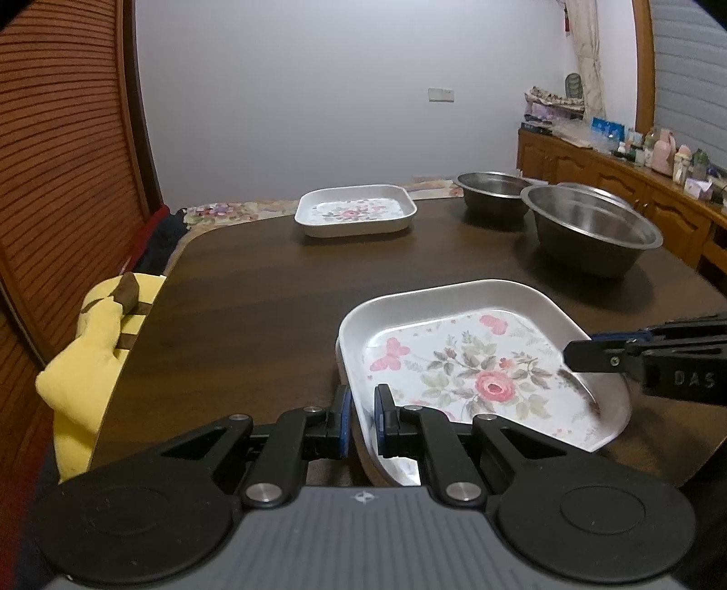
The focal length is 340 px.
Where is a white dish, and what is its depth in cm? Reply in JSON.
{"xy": [372, 208], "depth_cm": 46.1}
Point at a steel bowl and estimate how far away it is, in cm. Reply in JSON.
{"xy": [614, 232], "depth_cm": 33.5}
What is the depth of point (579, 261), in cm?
29.0
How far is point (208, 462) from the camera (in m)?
0.067
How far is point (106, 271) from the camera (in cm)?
75.1
